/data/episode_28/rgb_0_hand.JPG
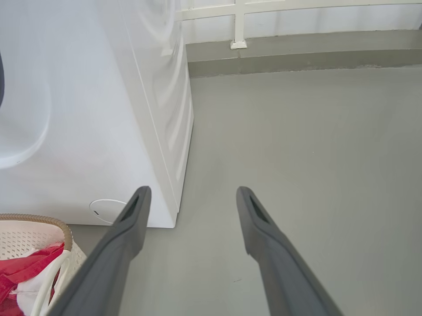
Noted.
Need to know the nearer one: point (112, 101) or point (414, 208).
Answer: Point (112, 101)
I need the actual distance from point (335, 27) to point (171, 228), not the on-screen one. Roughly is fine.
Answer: 48 inches
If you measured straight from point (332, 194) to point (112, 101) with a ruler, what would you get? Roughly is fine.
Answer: 20 inches
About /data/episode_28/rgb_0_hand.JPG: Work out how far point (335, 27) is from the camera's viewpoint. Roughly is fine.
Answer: 44 inches
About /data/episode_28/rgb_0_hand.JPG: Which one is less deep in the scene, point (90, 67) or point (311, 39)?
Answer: Point (90, 67)
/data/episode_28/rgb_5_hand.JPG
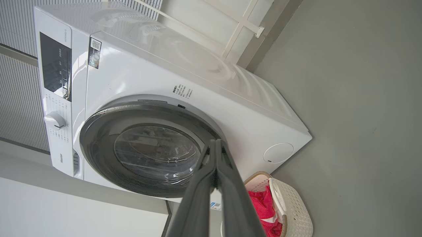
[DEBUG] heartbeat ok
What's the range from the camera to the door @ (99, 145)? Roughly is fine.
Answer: 19 inches
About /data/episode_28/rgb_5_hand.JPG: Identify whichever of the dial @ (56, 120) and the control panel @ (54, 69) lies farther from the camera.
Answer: The dial
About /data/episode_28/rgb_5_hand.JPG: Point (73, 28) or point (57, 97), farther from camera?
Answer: Point (57, 97)
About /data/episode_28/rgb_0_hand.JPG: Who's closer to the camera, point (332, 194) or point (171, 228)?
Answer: Point (171, 228)
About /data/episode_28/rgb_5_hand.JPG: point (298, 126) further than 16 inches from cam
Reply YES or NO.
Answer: YES
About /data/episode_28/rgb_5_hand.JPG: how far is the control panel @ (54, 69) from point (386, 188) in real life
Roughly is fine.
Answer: 33 inches
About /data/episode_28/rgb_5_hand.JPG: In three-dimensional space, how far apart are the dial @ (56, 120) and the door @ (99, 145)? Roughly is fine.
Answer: 6 inches
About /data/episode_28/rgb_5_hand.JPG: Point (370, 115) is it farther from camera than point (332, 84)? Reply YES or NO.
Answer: NO
